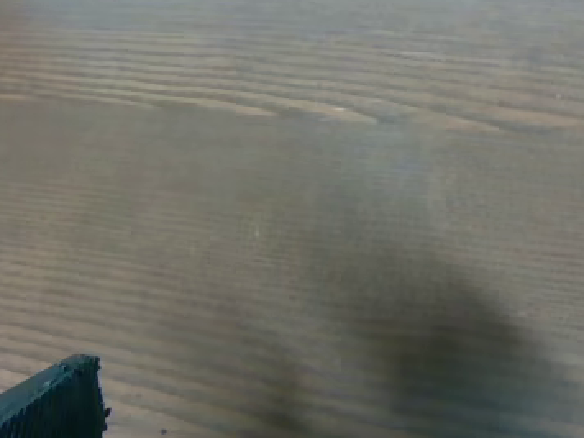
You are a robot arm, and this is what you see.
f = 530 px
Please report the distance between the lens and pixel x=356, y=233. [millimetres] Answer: 263 millimetres
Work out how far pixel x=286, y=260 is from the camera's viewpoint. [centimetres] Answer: 25.9 centimetres
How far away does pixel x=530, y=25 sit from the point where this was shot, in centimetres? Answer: 35.2 centimetres
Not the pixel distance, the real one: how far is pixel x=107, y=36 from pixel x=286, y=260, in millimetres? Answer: 241 millimetres
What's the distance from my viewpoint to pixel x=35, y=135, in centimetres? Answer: 33.4 centimetres
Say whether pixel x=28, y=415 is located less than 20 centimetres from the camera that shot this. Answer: yes
